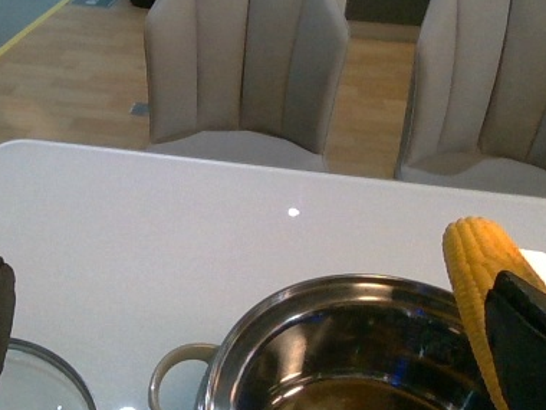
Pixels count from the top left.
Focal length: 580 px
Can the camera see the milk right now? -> nope
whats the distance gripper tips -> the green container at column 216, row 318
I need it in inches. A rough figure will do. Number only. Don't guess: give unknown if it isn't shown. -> unknown
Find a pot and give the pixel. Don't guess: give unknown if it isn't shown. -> column 232, row 383
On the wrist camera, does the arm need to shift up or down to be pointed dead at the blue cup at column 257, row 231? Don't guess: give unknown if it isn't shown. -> unknown
